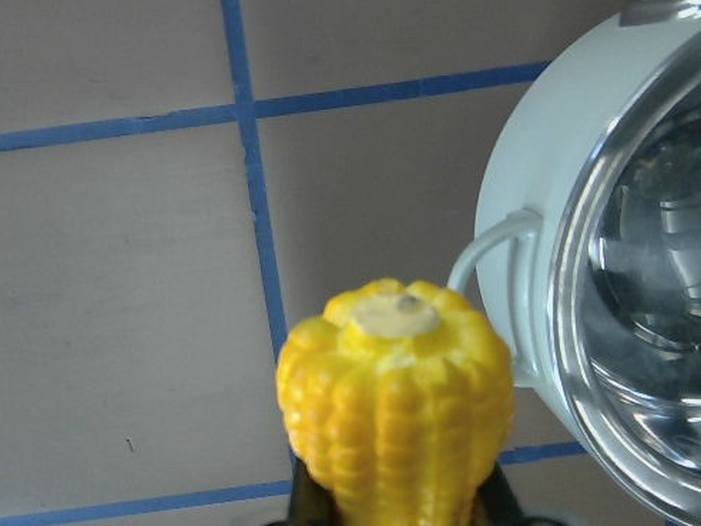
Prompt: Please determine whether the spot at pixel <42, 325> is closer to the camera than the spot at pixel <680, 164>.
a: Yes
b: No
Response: b

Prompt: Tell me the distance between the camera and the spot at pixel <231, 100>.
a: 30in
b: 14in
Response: b

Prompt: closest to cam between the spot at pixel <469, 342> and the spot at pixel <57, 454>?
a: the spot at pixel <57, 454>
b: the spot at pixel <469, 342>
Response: b

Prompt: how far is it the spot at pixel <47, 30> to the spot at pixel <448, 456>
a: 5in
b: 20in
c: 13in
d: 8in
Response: c

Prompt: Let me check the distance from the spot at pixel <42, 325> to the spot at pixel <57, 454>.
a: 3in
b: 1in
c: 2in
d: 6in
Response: a

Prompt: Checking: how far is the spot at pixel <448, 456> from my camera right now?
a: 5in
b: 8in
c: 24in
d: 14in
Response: a

